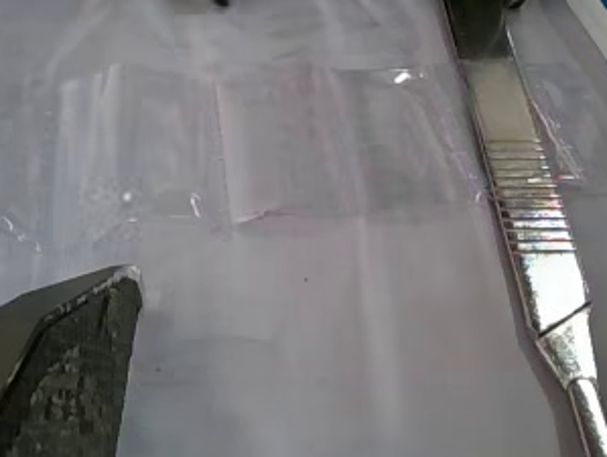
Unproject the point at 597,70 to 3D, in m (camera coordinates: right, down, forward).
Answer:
(0.046, -0.025, 0.123)

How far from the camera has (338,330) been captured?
9.5 centimetres

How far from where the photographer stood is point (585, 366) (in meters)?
0.093

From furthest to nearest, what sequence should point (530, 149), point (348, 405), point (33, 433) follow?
point (530, 149), point (348, 405), point (33, 433)

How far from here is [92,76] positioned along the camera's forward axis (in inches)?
4.79

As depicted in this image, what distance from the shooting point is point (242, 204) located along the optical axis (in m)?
0.107

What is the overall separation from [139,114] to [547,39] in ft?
0.217

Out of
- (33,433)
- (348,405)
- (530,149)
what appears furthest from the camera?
(530,149)

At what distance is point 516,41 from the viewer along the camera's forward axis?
0.128 metres

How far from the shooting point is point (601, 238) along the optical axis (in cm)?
10.3

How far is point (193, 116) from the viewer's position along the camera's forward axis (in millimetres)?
117

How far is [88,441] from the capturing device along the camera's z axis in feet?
0.257

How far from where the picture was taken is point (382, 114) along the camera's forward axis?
0.117 metres

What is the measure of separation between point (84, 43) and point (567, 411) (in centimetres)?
8.9

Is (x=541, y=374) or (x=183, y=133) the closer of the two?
(x=541, y=374)

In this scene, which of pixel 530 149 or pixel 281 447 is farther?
pixel 530 149

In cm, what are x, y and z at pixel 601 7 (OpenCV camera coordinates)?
(5.1, -3.8, 13.4)

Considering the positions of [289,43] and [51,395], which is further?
[289,43]

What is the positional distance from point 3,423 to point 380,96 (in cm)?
7.5

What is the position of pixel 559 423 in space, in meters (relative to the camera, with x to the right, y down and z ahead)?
(0.029, 0.022, 0.089)

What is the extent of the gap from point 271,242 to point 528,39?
5.8 centimetres

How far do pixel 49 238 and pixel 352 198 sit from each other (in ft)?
0.131
